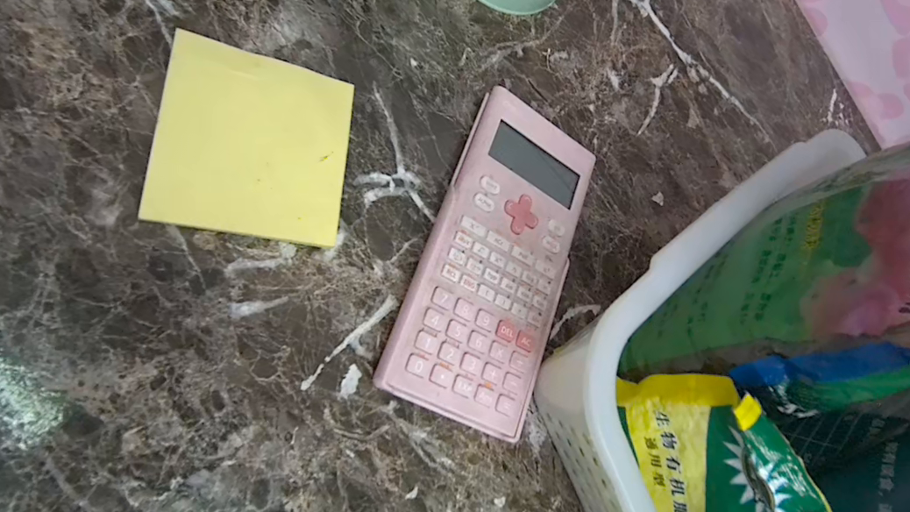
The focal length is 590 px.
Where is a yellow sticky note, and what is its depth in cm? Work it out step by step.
Pixel: (248, 150)
Edges: (236, 234), (264, 56)
Apparent span = sqrt((264 - 236)^2 + (234 - 56)^2) = 180 px
Actual span ≈ 7.5 cm
Distance = focal length * actual span / apparent span = 590 * 7.5 / 180 = 24.6 cm
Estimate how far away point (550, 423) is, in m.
0.303
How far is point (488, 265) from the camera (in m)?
0.303
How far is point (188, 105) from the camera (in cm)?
24.6
